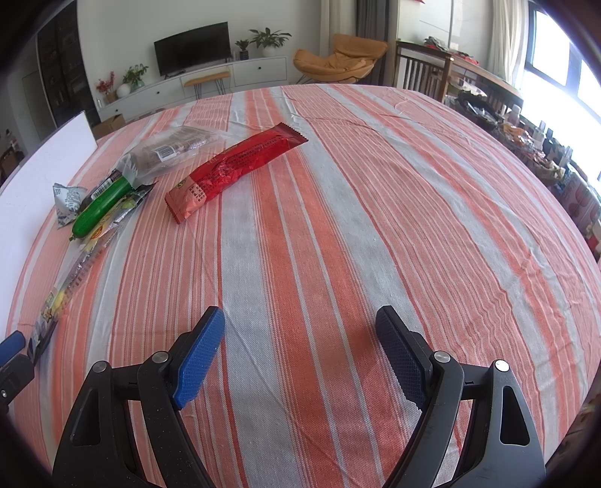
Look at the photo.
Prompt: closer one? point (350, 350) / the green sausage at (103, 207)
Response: point (350, 350)

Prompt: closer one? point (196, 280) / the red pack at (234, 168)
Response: point (196, 280)

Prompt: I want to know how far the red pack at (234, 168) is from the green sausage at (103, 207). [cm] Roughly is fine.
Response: 14 centimetres

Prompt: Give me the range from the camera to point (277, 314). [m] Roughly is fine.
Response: 0.12 metres

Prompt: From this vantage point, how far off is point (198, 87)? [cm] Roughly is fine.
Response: 189 centimetres

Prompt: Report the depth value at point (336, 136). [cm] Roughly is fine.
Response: 24 centimetres

